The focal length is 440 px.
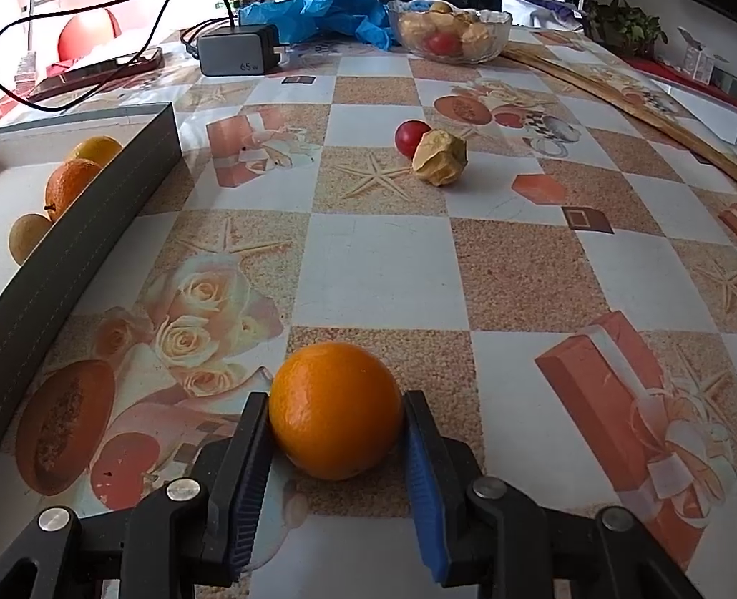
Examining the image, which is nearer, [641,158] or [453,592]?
[453,592]

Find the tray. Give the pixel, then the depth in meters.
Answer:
[9,303], 0.112 meters

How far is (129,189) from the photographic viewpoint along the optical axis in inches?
7.15

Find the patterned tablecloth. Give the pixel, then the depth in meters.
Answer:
(381,281), 0.166 meters

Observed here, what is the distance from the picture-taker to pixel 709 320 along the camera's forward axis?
0.157 meters

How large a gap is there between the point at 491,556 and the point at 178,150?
24.4cm

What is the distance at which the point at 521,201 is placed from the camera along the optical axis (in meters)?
0.208

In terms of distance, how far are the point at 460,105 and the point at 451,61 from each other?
10.9 centimetres

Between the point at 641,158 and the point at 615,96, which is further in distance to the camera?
the point at 615,96

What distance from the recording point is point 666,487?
108 mm

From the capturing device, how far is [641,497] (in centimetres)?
10.7

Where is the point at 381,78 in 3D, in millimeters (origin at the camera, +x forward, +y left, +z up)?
(322, -13, 177)

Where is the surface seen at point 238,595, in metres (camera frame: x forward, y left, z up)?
(0.089, 0.031, -0.074)

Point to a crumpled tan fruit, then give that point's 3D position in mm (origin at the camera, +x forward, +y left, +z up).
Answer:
[438, 157], at (194, -33, 65)

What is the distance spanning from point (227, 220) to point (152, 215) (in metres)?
0.042

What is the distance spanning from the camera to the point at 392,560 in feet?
0.321

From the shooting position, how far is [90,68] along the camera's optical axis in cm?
38.0

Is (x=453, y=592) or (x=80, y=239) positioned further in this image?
(x=80, y=239)

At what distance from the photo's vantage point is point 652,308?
16.0 cm

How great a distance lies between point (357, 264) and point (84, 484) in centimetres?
12.6

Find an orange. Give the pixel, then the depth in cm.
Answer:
(335, 411), 9.6 cm
